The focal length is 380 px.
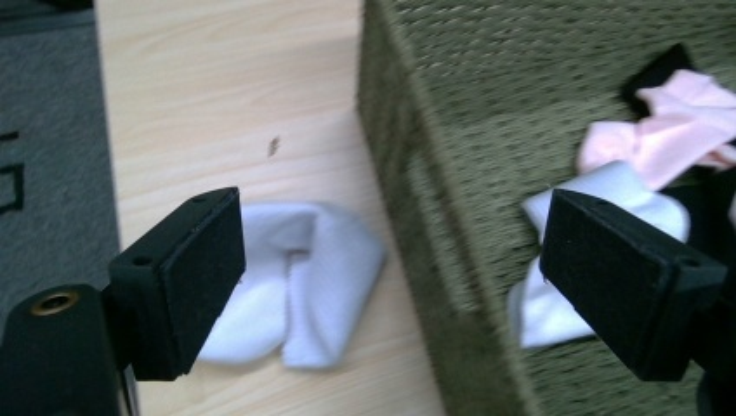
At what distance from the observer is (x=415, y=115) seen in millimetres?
165

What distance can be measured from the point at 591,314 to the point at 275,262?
7.19 inches

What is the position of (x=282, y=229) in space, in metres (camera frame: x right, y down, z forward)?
(-0.052, 0.013, 0.229)

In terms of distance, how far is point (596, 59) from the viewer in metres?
0.316

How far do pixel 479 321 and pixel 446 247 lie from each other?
0.158 ft

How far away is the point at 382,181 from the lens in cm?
25.7

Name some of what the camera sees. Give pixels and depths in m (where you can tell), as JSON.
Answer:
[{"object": "white sock", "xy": [618, 186], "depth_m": 0.240}, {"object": "woven basket", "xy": [433, 226]}]

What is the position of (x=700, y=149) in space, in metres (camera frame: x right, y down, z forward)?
(0.243, -0.043, 0.274)

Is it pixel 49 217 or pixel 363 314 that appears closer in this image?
pixel 363 314

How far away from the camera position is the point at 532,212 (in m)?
0.254

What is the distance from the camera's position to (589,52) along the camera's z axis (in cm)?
31.3

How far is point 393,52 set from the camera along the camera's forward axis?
0.571ft

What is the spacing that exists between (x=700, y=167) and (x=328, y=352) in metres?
0.303

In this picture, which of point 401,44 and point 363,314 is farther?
point 363,314

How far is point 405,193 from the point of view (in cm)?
21.3

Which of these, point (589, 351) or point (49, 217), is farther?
point (49, 217)

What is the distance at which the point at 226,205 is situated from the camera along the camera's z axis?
0.091m

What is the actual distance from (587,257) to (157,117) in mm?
291
